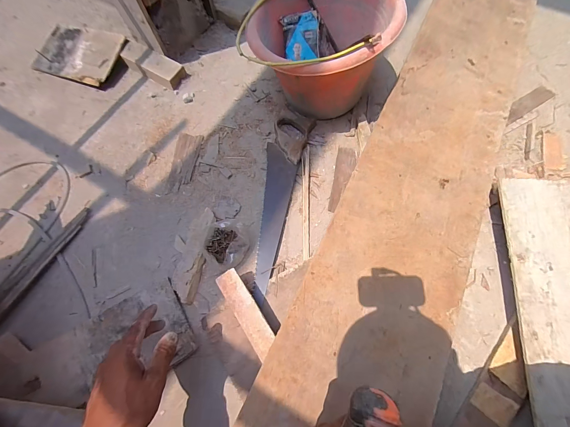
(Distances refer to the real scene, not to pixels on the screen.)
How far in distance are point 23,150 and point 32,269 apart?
0.301 meters

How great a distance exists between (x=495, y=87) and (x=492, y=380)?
0.605 meters

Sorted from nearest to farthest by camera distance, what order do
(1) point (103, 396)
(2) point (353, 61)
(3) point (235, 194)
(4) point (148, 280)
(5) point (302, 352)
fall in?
(1) point (103, 396)
(5) point (302, 352)
(2) point (353, 61)
(4) point (148, 280)
(3) point (235, 194)

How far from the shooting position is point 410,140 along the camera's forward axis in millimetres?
583

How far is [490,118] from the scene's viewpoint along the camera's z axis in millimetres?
611

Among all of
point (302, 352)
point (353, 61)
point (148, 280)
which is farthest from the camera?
point (148, 280)

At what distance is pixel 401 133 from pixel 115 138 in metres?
0.649

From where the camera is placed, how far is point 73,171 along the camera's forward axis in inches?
25.18

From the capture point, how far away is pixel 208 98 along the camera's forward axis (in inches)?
28.08

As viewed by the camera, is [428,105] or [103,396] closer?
[103,396]

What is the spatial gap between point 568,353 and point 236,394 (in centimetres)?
51.5

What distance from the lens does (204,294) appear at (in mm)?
541

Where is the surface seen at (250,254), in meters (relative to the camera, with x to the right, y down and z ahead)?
(-0.069, 0.081, 0.566)

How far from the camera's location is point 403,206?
20.72 inches

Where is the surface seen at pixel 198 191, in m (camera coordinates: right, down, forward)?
(-0.187, -0.047, 0.617)

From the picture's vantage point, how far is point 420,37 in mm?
707

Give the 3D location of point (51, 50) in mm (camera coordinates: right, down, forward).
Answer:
(-615, -429, 751)

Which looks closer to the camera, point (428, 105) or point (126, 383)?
point (126, 383)

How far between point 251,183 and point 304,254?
195mm

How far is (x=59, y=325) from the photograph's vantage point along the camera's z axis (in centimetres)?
52.3

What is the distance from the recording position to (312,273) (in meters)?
0.473

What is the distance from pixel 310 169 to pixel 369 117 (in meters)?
0.194

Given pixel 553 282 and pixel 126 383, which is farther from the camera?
pixel 553 282
